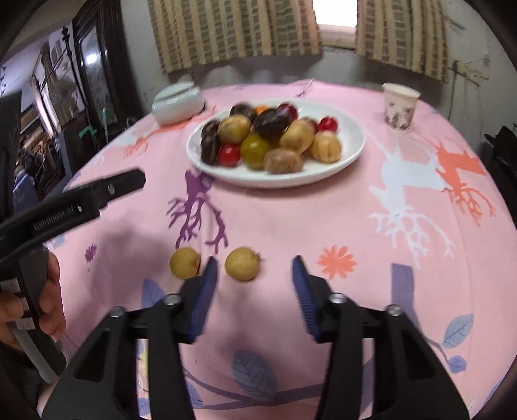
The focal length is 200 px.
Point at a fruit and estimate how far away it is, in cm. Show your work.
Position in the image: (241, 264)
Edges: (230, 252), (254, 276)
Size in pixels = √((254 - 230)² + (276 - 252)²) = 34 px
Real size ≈ 2.6 cm
Distance = focal length × real size / size in pixels = 200 × 2.6 / 34 = 15.3 cm
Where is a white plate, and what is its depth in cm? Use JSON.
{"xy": [351, 134], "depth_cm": 24.9}
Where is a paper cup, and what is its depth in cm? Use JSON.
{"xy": [401, 99], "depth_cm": 22.3}
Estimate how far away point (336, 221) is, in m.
0.179
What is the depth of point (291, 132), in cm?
20.3
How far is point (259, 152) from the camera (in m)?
0.216
